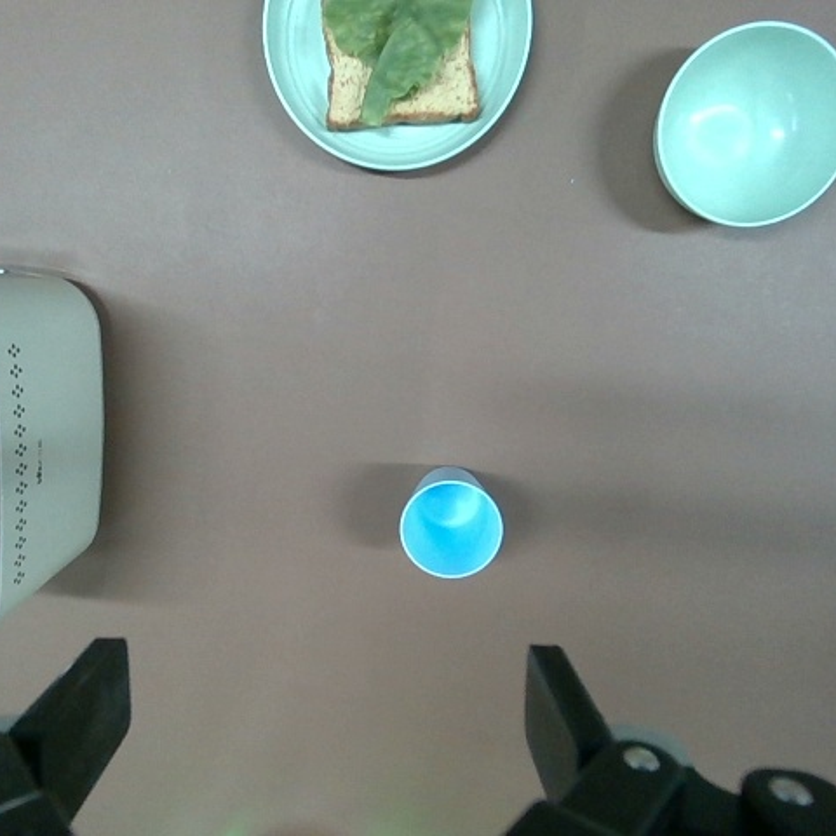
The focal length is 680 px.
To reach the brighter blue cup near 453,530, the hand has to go right.
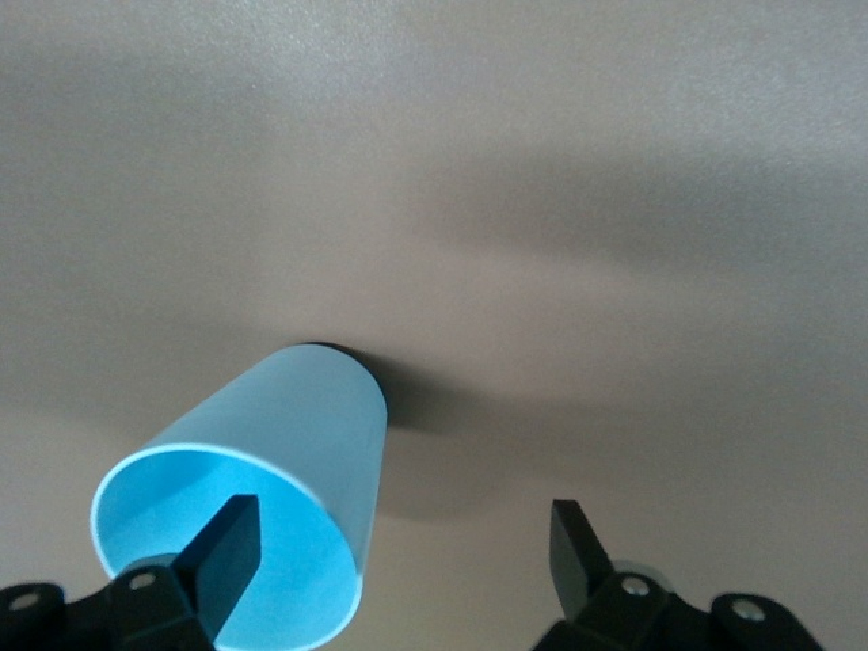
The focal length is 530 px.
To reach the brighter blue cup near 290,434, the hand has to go left.
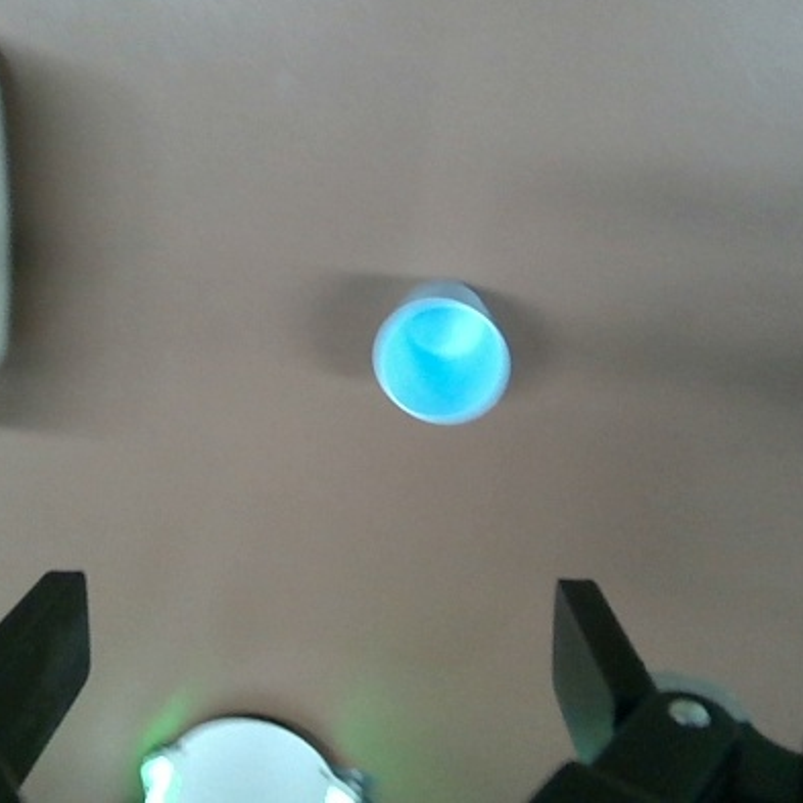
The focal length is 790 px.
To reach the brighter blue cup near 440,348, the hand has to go right.
